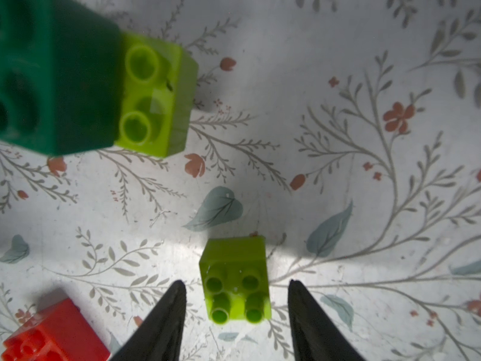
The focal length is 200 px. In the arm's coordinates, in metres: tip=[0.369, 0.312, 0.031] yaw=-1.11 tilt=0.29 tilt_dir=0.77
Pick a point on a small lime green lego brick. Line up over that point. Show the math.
Small lime green lego brick: pixel (234, 275)
Spot straight below the gripper: (240, 292)
Gap right in the image ≈ -0.003 m
Gap up in the image ≈ 0.010 m
Image right, in the arm's axes = (cos(yaw), sin(yaw)) = (cos(-1.11), sin(-1.11)) = (0.445, -0.896)
Image up, in the arm's axes = (-sin(yaw), cos(yaw)) = (0.896, 0.445)
Move = gap right × image right + gap up × image up = -0.003 × (0.445, -0.896) + 0.010 × (0.896, 0.445) = (0.008, 0.007) m
Goal = tip + move = (0.369, 0.312) + (0.008, 0.007) = (0.377, 0.319) m
Length of the move = √(0.008² + 0.007²) = 0.011 m
Lined up to begin with (within 0.02 m)? 0.011 < 0.02, so yes
